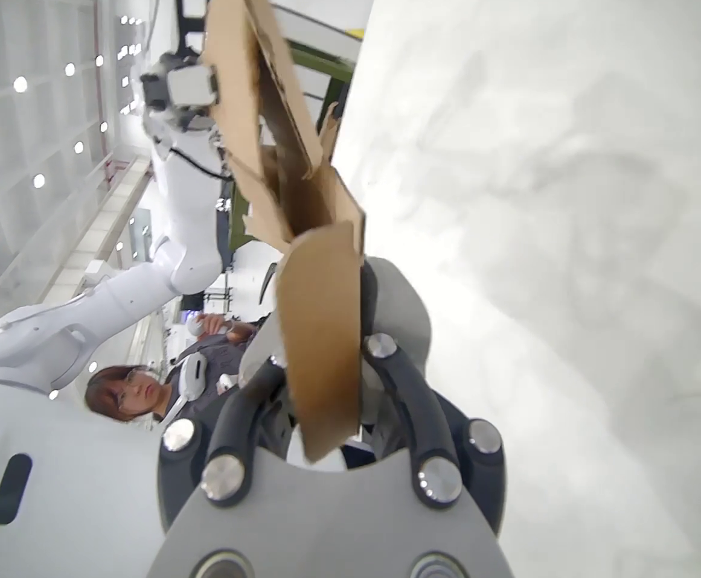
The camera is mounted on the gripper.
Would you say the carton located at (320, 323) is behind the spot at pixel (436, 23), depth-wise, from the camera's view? No
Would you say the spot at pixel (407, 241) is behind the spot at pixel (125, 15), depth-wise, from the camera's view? No
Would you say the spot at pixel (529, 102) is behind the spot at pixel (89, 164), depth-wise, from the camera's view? No
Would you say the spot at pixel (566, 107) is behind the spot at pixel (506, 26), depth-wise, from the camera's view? No
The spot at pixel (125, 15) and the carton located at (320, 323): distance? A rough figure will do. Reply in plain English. Just about 800 centimetres.
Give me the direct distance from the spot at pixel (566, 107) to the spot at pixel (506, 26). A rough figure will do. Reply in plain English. About 12 centimetres, straight-line.
